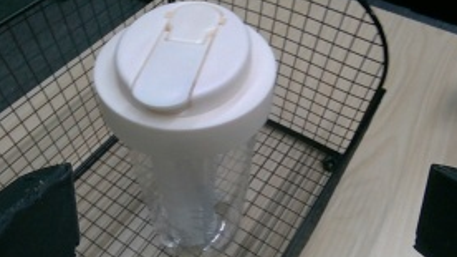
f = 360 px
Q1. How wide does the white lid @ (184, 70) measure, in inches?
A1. 3.1 in

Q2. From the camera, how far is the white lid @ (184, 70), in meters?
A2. 0.148 m

